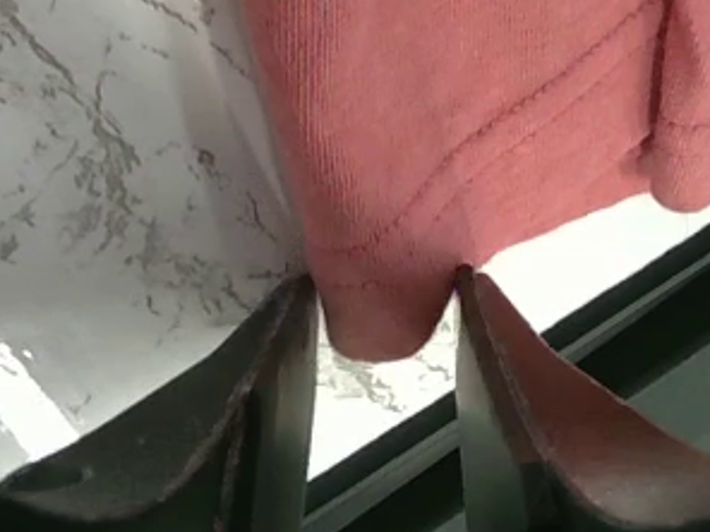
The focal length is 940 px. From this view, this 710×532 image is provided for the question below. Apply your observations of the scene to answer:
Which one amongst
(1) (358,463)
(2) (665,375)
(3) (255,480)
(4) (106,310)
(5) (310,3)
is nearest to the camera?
(3) (255,480)

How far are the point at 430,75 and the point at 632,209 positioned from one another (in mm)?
70

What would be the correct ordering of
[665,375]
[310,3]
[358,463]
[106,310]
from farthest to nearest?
[665,375], [358,463], [106,310], [310,3]

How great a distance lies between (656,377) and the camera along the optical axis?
22.0 cm

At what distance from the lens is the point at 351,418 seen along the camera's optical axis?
177 mm

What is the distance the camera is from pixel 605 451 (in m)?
0.081

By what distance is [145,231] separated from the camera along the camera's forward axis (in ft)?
0.436

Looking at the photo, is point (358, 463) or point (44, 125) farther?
point (358, 463)

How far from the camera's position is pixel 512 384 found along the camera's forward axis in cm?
9.8

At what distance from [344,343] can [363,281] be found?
0.50 inches

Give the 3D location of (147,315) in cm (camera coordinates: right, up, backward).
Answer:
(-3.0, -0.7, -14.1)

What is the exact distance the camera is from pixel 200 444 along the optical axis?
8.4 cm

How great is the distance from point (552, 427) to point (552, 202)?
0.079m

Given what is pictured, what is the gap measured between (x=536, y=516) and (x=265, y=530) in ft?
0.113

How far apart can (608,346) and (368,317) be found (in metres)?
0.086

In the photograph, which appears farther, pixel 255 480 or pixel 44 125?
pixel 44 125

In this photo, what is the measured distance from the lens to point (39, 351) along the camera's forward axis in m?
0.136

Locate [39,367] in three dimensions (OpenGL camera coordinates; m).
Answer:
(-0.045, -0.014, -0.137)

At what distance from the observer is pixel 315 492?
187 millimetres

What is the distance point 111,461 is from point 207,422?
0.012 m

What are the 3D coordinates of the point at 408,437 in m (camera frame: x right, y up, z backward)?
(0.011, -0.034, -0.191)

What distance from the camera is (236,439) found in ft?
0.284

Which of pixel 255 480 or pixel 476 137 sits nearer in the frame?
pixel 255 480
